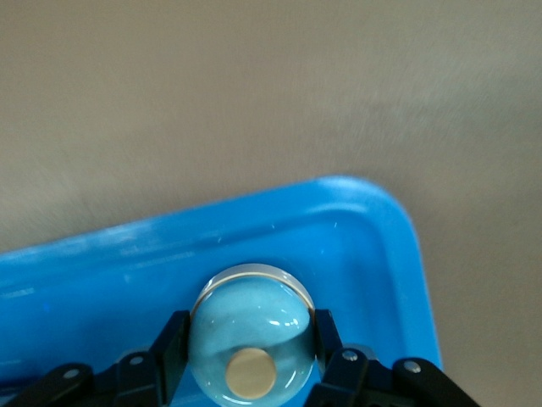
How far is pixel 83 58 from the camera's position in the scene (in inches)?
6.51

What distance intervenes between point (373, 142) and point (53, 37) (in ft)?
0.560

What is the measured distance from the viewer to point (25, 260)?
0.145 metres

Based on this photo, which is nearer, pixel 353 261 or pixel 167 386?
pixel 167 386

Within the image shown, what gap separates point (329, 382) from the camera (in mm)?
94

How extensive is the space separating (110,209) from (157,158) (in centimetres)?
3.7

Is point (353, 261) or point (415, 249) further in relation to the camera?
point (353, 261)

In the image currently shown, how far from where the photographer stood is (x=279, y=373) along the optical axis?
13.4cm

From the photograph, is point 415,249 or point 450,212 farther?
point 450,212

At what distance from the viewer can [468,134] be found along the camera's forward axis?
166 mm

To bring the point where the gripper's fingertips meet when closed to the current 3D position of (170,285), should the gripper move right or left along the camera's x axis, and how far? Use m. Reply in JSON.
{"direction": "left", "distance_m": 0.044}

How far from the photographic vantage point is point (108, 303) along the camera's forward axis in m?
0.175

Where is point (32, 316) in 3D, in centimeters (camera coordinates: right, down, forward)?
(-13.1, 6.1, 17.7)

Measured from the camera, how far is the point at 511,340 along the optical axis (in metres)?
0.178

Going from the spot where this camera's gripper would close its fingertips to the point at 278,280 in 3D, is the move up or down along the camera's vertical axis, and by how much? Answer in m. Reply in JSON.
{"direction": "up", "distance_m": 0.026}

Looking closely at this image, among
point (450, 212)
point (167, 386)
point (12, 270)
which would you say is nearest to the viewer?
point (167, 386)

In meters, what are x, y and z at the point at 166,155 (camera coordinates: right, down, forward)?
(-0.055, -0.026, 0.170)

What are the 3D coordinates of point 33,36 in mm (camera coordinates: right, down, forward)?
(-121, -85, 165)

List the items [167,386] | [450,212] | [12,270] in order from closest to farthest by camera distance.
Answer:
[167,386], [12,270], [450,212]

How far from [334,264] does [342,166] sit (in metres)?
0.050

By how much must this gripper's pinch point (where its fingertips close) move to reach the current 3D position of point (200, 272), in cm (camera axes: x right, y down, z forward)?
(-2.7, -2.4, 0.9)

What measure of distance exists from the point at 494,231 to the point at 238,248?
135 mm

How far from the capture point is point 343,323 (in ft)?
0.566

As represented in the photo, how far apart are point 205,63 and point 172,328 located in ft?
0.416

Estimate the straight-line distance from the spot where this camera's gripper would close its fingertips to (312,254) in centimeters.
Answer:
4.6

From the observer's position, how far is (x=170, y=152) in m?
0.170

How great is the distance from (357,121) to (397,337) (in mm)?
105
